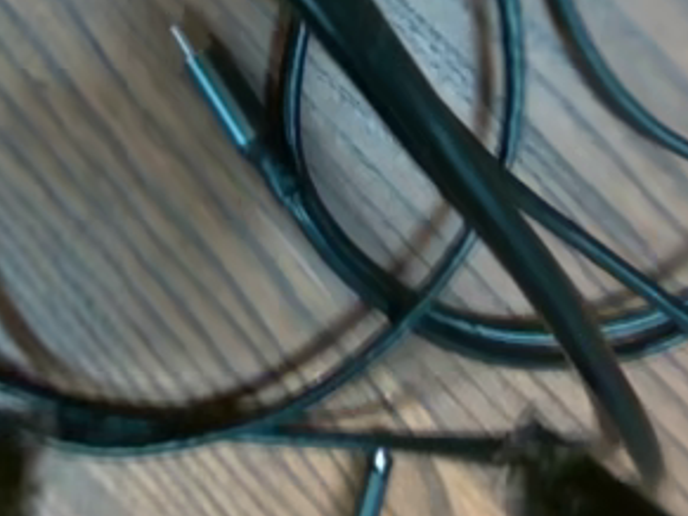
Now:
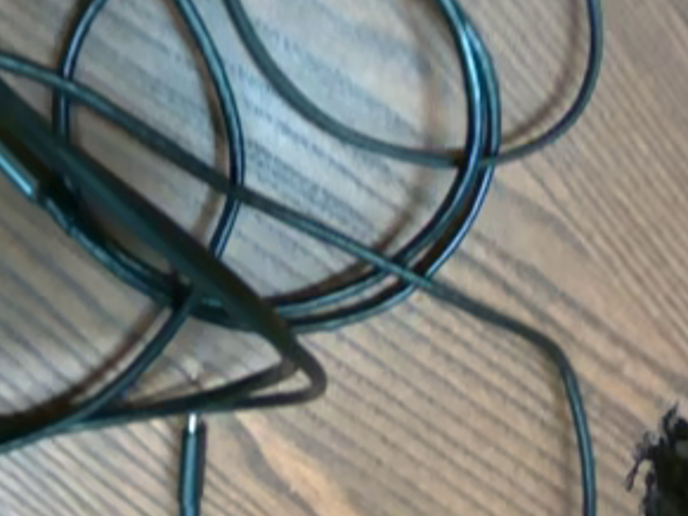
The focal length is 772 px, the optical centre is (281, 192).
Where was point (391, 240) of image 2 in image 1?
[669, 272]
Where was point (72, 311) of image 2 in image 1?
[260, 295]
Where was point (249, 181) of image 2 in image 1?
[513, 168]
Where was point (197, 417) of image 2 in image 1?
[385, 450]
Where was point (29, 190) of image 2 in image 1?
[242, 139]
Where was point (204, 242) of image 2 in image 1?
[438, 238]
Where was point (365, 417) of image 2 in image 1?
hidden
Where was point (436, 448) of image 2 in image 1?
out of view
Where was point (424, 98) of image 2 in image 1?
out of view
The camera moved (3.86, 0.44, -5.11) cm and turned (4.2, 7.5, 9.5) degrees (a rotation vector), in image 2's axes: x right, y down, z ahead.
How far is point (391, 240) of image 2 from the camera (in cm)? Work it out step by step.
Same point in image 1: (669, 272)
Lens distortion: small
Corrected for the turn = (669, 272) rotated by (-4.2, -7.5, -9.5) degrees = (564, 269)
Disparity in x = 564 − 391 = 173 px
Pixels from centre = 564 − 281 = 283 px
Depth = (focal length × move right − pixels from centre × move ahead) / disparity = (772 × 3.86 − 283 × (-5.11)) / 173 = (2979.92 − (-1446.13)) / 173 = 4426.05 / 173 = 25.6 cm
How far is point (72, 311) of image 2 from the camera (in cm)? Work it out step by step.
Same point in image 1: (260, 295)
Lens distortion: small
Corrected for the turn = (260, 295) rotated by (-4.2, -7.5, -9.5) degrees = (180, 365)
Disparity in x = 180 − 72 = 108 px
Pixels from centre = 180 − 281 = -101 px
Depth = (focal length × move right − pixels from centre × move ahead) / disparity = (772 × 3.86 − (-101) × (-5.11)) / 108 = (2979.92 − 516.11) / 108 = 2463.81 / 108 = 22.8 cm
